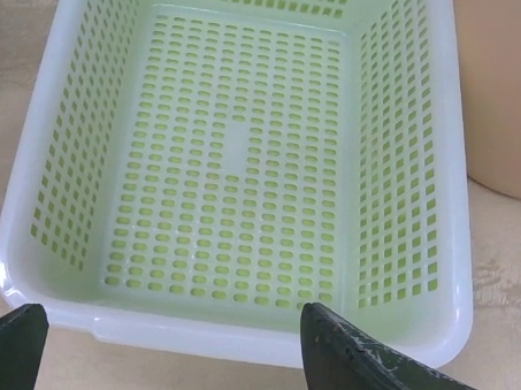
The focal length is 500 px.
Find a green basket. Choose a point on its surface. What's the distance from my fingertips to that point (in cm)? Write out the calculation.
Where the fingertips would meet: at (175, 312), depth ~ 14.8 cm
Green basket: at (459, 181), depth ~ 29.8 cm
Forward = object depth - fingertip depth = 29.8 - 14.8 = 15.0 cm
Right of the fingertips ~ 16.4 cm
Down from the fingertips ~ -5.5 cm
Distance = sqrt(forward**2 + right**2 + down**2) = sqrt(15.0**2 + 16.4**2 + (-5.5)**2) = 22.9 cm
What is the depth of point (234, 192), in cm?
39.2
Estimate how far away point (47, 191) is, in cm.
29.7
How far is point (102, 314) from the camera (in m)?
0.26
